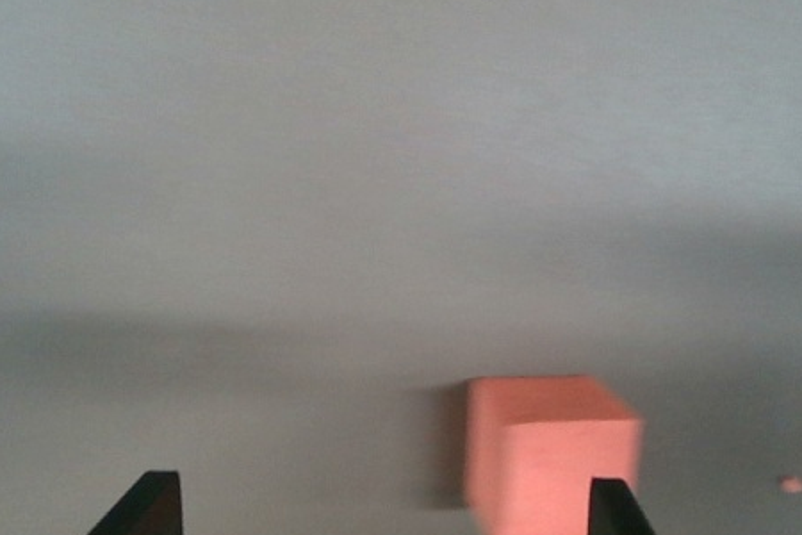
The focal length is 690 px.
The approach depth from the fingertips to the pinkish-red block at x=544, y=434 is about 125 millimeters.
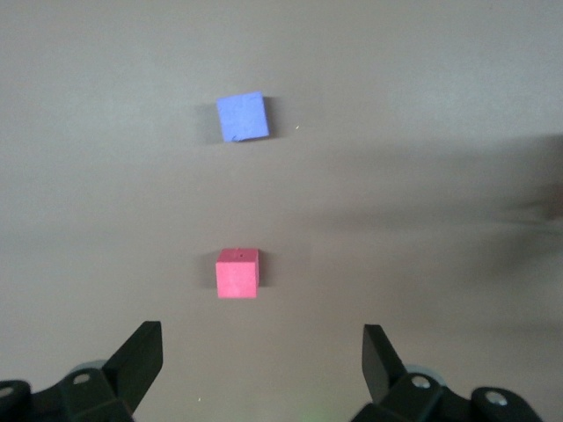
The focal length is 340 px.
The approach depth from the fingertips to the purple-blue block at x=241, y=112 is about 314 millimeters.
